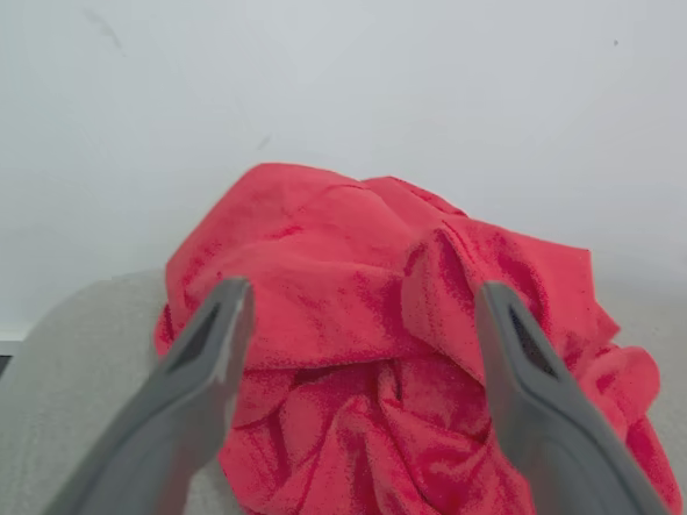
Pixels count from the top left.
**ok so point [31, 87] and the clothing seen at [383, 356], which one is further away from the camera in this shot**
point [31, 87]

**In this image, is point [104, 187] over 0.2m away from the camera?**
Yes.

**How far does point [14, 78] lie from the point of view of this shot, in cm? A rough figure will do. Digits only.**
51

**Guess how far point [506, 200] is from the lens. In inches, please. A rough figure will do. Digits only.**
27

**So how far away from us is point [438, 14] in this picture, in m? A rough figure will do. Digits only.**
0.56

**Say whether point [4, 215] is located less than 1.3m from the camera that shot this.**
Yes.

